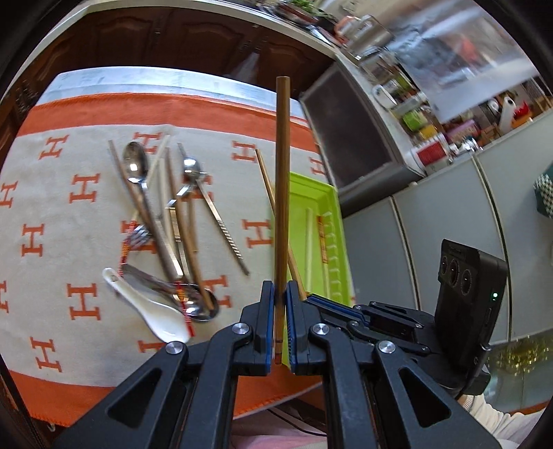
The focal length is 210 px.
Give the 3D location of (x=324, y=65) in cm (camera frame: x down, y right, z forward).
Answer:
(-79.6, 22.9, 74.8)

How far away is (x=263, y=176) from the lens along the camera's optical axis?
33.8cm

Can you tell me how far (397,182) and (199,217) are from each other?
25.56 inches

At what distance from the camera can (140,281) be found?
208 millimetres

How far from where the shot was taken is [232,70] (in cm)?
69.7

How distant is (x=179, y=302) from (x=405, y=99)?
1044 mm

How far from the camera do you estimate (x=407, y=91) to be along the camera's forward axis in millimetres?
658

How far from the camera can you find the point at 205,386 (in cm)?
4.9

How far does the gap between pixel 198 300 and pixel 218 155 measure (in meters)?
0.222

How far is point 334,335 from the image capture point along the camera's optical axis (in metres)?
0.074

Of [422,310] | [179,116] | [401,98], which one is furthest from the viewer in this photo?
[401,98]

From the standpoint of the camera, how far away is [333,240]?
356 mm

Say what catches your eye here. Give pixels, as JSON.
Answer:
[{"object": "brown chopstick", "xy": [282, 180]}]

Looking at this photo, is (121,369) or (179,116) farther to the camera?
(179,116)

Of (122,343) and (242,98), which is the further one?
(242,98)

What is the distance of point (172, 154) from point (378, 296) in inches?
29.17

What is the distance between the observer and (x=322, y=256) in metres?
0.362

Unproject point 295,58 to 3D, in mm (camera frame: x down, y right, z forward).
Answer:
(-780, 88, 698)
